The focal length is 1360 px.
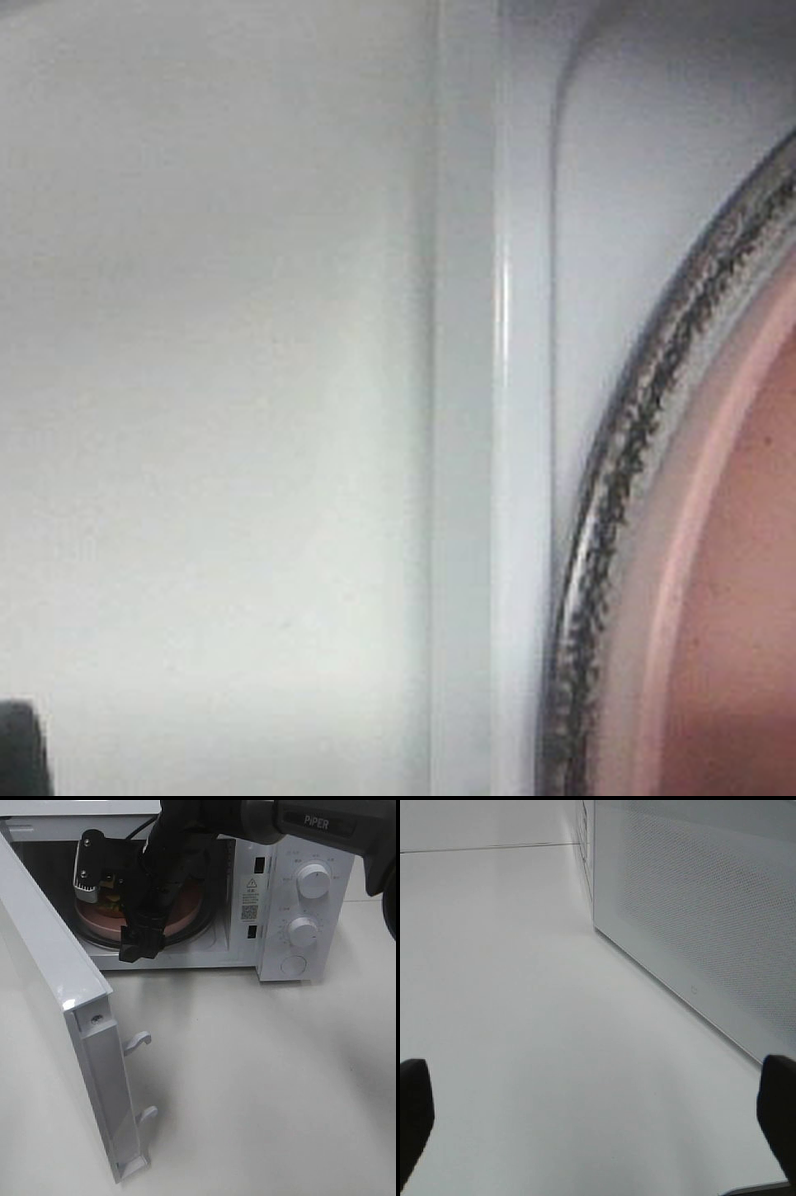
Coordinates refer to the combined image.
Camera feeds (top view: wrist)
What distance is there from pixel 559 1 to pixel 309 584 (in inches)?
3.80

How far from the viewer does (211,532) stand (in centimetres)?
21.5

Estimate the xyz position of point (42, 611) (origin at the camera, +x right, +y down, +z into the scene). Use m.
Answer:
(-0.053, 0.032, 0.207)

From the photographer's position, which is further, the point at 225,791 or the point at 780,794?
the point at 225,791

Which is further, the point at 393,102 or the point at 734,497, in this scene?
the point at 393,102

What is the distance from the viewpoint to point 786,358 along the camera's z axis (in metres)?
0.181

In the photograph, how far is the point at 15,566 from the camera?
0.678 feet

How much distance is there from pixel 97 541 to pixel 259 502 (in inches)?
1.01

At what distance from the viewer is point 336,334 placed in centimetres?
22.4

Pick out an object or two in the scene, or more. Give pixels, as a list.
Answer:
- glass turntable (625,505)

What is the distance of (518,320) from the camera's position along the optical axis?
0.604 feet

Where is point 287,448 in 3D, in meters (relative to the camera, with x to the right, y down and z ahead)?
(-0.018, 0.008, 0.220)

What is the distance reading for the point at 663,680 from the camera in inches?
5.58

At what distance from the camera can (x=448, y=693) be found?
0.194 metres

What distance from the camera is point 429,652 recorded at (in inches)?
8.70

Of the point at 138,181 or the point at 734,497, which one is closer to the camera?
the point at 734,497

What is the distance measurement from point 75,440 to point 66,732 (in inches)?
1.73

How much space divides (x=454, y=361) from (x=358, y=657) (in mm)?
53
